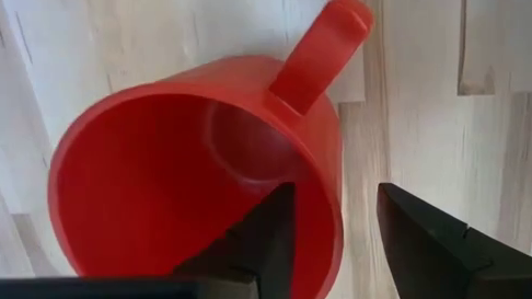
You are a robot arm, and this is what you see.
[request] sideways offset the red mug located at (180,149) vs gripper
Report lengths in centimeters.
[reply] left: 7.1 centimeters
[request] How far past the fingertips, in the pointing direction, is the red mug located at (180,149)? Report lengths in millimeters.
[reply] 56 millimeters
